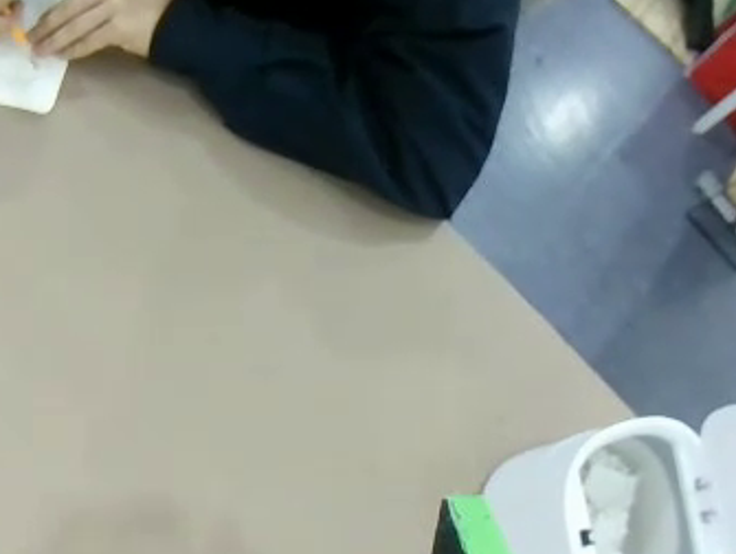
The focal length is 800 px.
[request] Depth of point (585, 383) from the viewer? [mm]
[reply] The depth is 665 mm.
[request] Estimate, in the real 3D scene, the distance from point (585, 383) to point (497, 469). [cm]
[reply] approx 11.8 cm
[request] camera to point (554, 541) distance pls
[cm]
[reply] The depth is 49.2 cm.
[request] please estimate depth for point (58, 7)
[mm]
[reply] Its depth is about 587 mm.
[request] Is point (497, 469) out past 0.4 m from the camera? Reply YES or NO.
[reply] YES
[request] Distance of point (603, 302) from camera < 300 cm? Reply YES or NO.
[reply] YES
